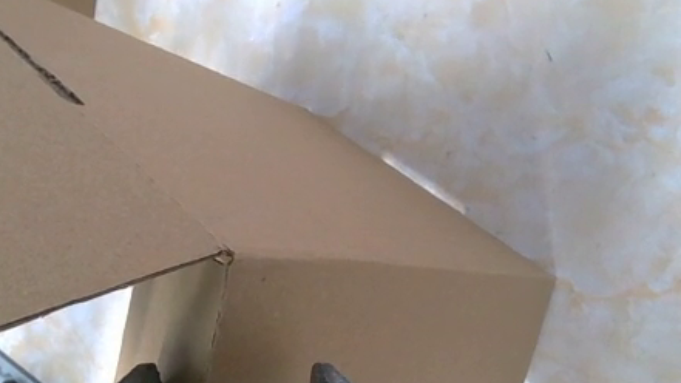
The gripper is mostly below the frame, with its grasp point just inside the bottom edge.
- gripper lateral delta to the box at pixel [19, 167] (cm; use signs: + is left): 4.2
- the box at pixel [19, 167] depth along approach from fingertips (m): 0.022
